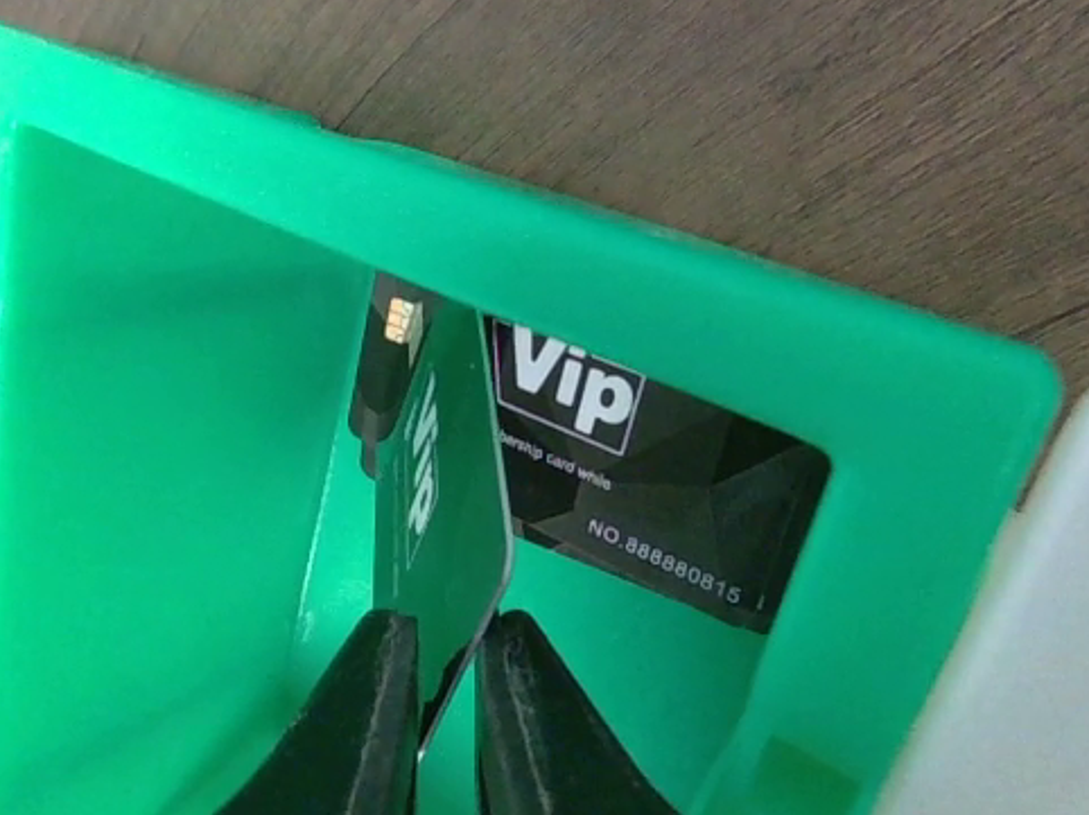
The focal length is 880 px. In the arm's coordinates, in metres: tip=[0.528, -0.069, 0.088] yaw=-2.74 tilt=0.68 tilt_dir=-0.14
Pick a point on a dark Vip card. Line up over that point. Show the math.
Dark Vip card: at (654, 468)
Spot straight below the gripper: (665, 520)
Offset right in the image ~ -0.002 m
Offset up in the image ~ 0.008 m
Image right, in the arm's axes = (cos(yaw), sin(yaw)) = (cos(-2.74), sin(-2.74)) = (-0.920, -0.391)
Image up, in the arm's axes = (-sin(yaw), cos(yaw)) = (0.391, -0.920)
Move = offset right * image right + offset up * image up = -0.002 * (-0.920, -0.391) + 0.008 * (0.391, -0.920) = (0.005, -0.007) m
Goal = tip + move = (0.528, -0.069) + (0.005, -0.007) = (0.533, -0.076) m
Length of the move = sqrt(0.005**2 + (-0.007)**2) = 0.009 m
Lined up before moving (within 0.02 m)? 0.009 < 0.02, so yes
